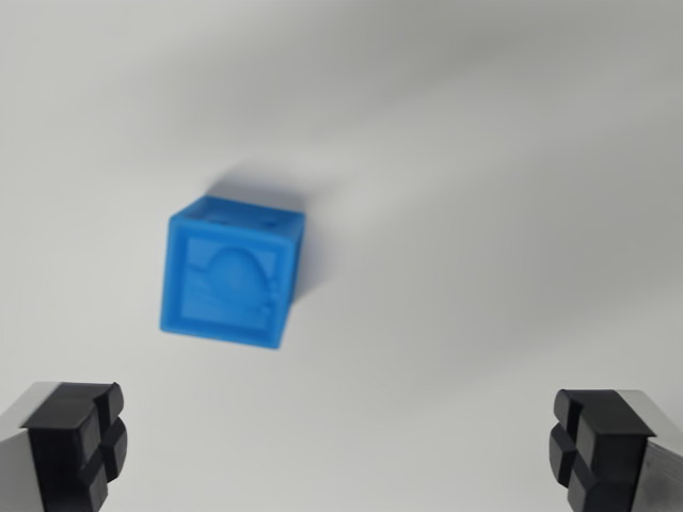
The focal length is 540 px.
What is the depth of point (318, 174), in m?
0.274
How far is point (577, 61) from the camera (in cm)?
25.7
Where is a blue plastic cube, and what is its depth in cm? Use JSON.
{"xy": [233, 251], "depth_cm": 23.4}
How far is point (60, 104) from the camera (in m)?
0.264
